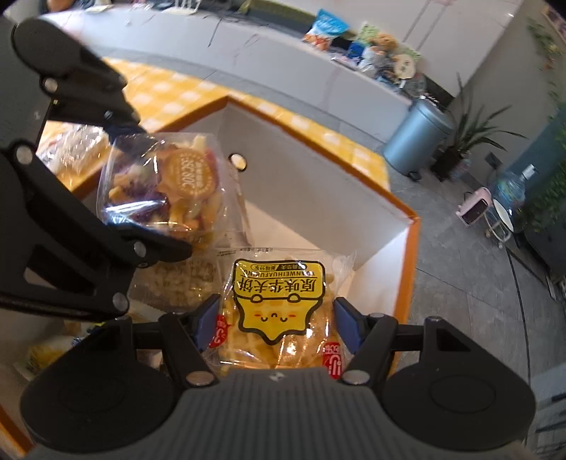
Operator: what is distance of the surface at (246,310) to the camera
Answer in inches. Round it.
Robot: 5
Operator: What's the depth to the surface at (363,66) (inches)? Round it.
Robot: 47
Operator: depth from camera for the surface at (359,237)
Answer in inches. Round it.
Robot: 10
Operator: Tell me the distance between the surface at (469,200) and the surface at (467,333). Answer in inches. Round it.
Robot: 32
